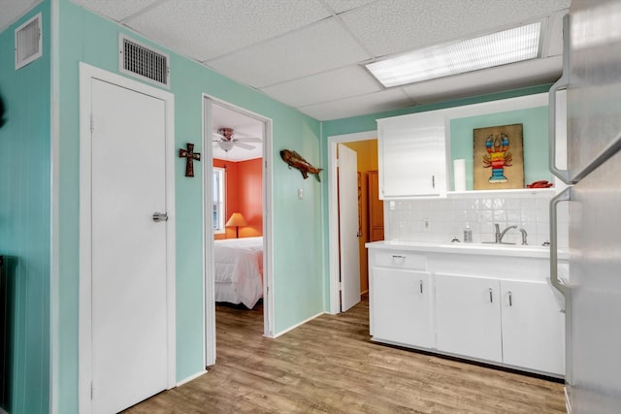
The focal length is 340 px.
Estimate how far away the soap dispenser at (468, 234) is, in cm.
330.3
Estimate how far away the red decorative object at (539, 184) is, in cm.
291.0
